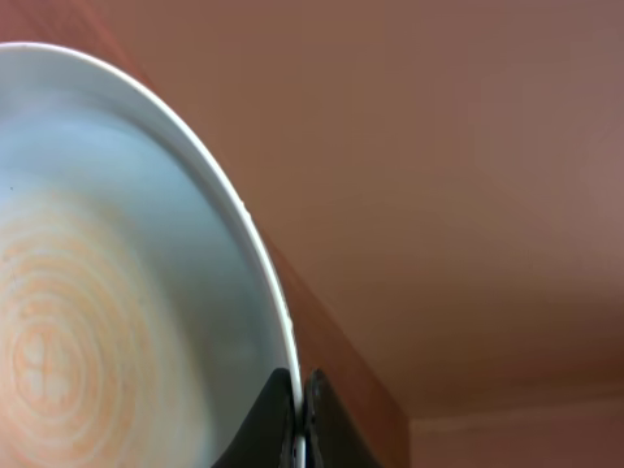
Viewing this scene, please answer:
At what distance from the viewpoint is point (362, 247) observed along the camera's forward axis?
608 millimetres

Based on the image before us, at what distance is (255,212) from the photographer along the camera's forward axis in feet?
1.946

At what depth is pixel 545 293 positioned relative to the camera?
0.608 m

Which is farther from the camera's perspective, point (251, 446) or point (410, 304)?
point (410, 304)

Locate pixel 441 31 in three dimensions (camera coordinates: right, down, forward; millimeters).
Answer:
(126, -197, 412)

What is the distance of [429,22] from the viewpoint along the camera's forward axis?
1.341 ft

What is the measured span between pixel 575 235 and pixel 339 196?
0.299 m

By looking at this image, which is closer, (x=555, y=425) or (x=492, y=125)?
(x=492, y=125)

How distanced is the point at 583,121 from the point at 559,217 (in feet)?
0.421

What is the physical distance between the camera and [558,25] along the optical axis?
392 mm

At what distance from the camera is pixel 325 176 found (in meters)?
0.539

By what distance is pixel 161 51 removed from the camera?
1.526ft

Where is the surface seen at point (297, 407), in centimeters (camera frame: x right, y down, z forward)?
(-0.3, 3.3, 7.9)

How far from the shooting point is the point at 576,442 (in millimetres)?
711

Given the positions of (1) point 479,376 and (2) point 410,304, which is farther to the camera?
(1) point 479,376

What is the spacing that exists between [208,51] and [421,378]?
2.146ft

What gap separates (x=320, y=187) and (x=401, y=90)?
16.0cm
